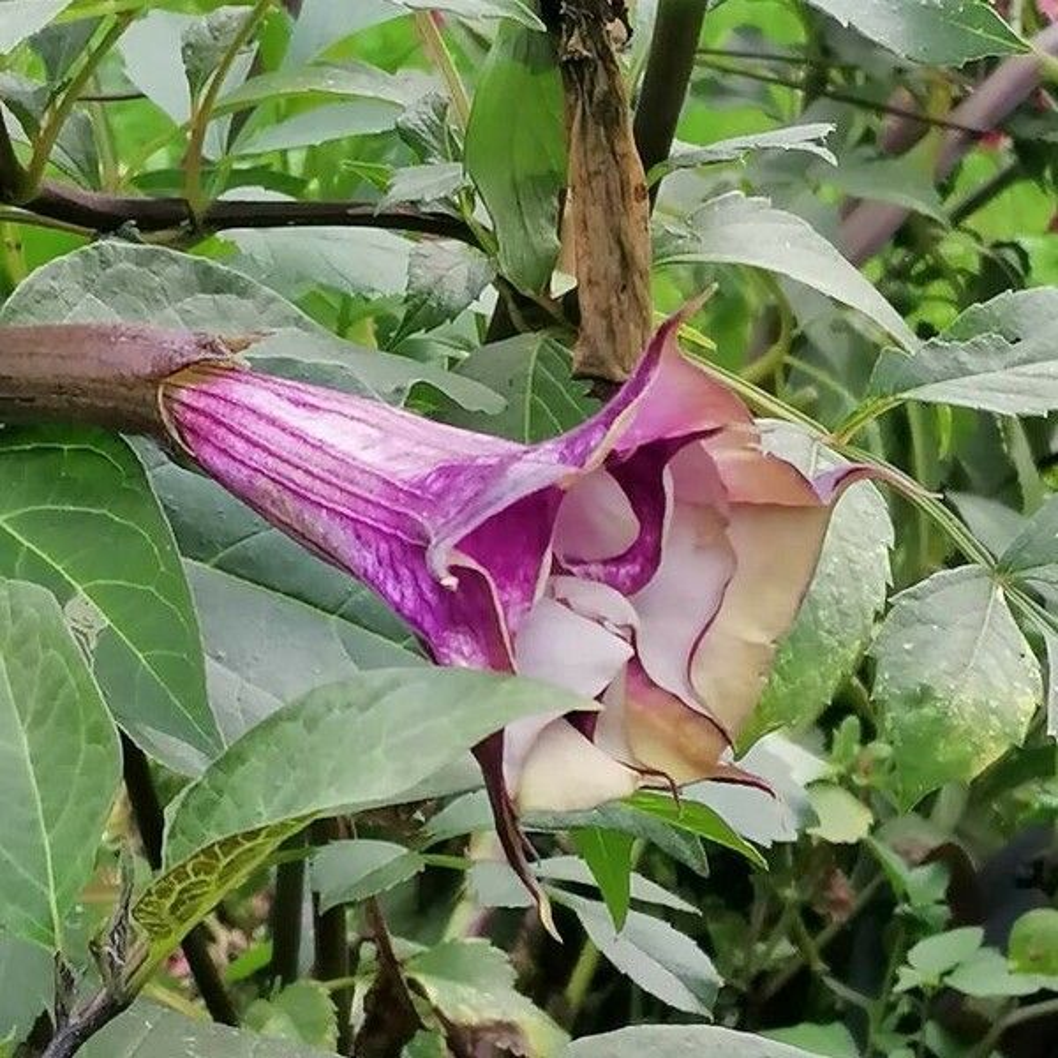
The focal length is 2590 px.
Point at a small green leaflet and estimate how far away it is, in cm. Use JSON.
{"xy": [951, 681], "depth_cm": 70.5}
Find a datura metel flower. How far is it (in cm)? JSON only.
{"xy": [547, 556], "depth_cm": 52.5}
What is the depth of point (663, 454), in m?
0.536
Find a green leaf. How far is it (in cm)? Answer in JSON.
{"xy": [342, 734], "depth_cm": 49.6}
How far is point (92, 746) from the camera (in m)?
0.551
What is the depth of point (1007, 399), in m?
0.741
